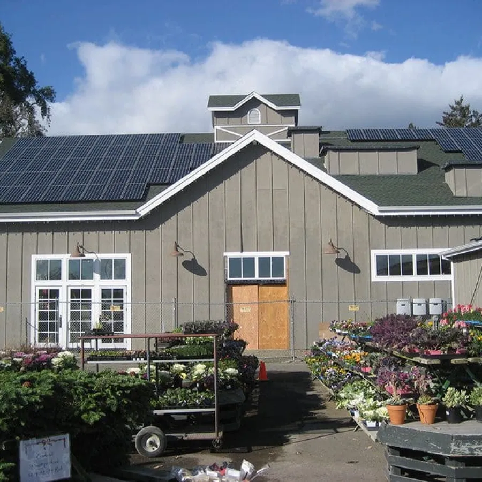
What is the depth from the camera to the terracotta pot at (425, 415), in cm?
816.4
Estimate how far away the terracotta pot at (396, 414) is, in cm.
839.1
